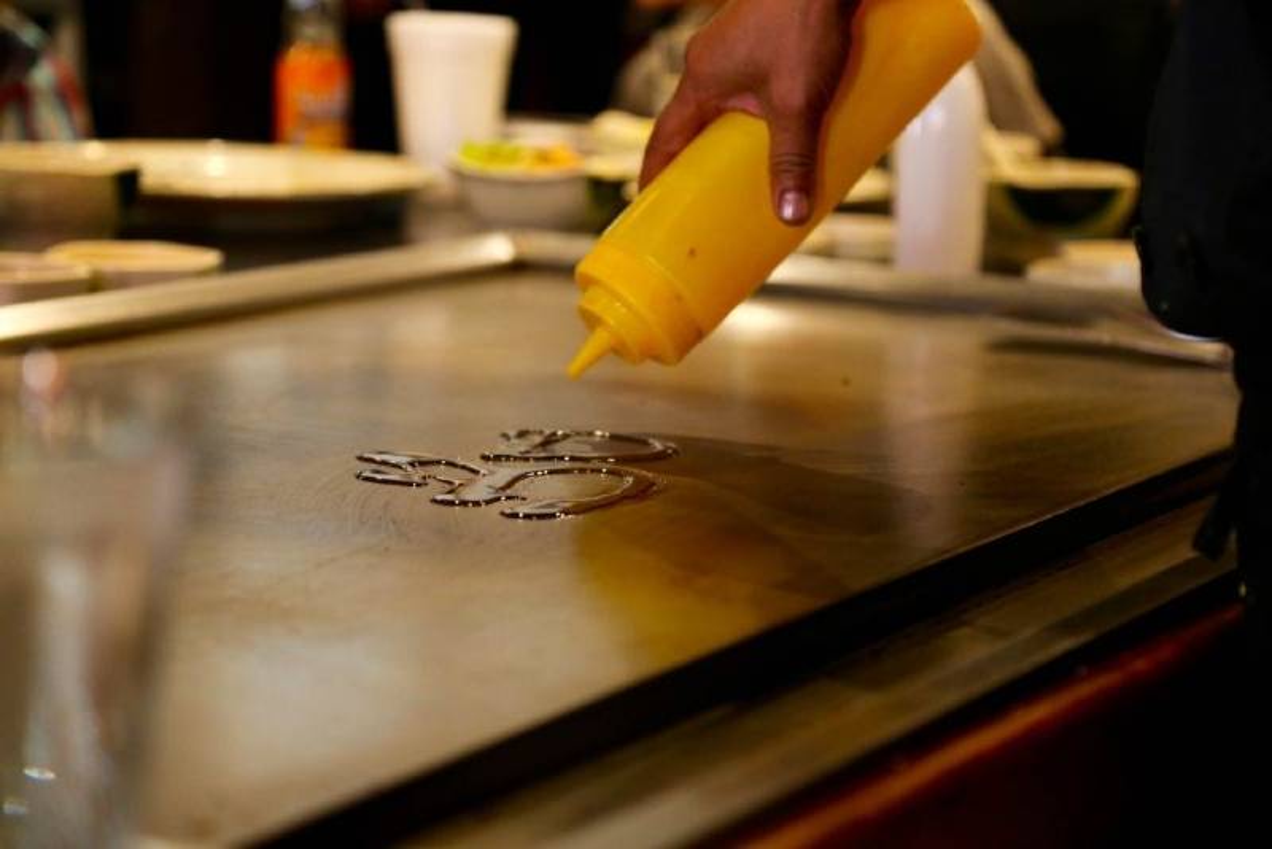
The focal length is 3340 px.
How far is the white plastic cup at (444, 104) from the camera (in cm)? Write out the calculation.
Opposite edges: (445, 11), (445, 178)
Actual size ≈ 12.8 cm
Size in pixels = 178 − 11 = 167 px
Depth = focal length × actual size ÷ size in pixels = 3340 × 12.8 ÷ 167 = 256.0 cm
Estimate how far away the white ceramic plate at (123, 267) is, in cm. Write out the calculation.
Opposite edges: (45, 257), (224, 257)
Actual size ≈ 10.2 cm
Size in pixels = 224 − 45 = 179 px
Depth = focal length × actual size ÷ size in pixels = 3340 × 10.2 ÷ 179 = 190.3 cm
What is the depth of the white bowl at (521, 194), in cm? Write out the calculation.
Opposite edges: (457, 192), (589, 197)
Actual size ≈ 8.9 cm
Size in pixels = √((589 − 457)² + (197 − 192)²) = 132 px
Depth = focal length × actual size ÷ size in pixels = 3340 × 8.9 ÷ 132 = 225.2 cm
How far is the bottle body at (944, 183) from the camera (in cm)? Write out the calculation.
Opposite edges: (966, 64), (966, 276)
Actual size ≈ 13.5 cm
Size in pixels = 276 − 64 = 212 px
Depth = focal length × actual size ÷ size in pixels = 3340 × 13.5 ÷ 212 = 212.7 cm
